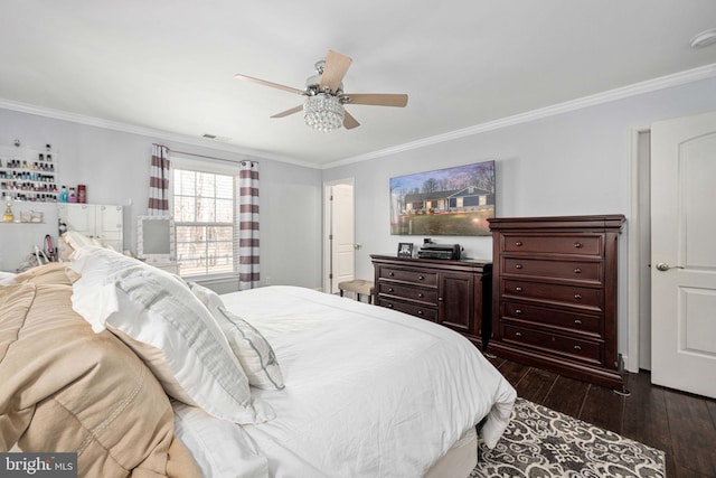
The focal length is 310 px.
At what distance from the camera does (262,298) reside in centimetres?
231

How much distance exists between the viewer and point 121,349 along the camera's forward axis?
0.76 meters

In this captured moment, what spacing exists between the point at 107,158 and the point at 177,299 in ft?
11.9

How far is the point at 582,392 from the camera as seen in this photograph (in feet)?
7.84

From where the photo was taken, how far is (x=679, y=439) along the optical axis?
184 centimetres

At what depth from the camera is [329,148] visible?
177 inches

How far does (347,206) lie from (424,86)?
3.50 meters

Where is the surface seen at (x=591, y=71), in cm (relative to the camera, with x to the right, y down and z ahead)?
(183, -132, 240)

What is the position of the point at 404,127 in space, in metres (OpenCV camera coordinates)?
(0.55, -1.33, 3.64)

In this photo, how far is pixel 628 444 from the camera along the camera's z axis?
179 cm

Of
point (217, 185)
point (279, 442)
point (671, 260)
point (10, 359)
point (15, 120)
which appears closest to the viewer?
point (10, 359)

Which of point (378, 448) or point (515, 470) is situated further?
point (515, 470)

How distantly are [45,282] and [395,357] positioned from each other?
5.99 feet

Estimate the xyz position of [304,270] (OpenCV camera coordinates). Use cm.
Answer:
(-93, 55, 538)

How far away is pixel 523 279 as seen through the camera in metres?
2.89

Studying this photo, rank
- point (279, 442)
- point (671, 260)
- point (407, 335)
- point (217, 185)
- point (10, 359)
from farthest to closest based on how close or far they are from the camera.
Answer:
point (217, 185) > point (671, 260) > point (407, 335) > point (279, 442) > point (10, 359)

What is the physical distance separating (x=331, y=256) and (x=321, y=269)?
0.29 m

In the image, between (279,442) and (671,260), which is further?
(671,260)

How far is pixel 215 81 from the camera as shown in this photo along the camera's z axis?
8.32ft

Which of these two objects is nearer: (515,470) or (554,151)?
(515,470)

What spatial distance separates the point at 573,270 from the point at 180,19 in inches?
134

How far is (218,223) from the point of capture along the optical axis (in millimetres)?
4406

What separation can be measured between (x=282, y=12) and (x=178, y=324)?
5.91ft
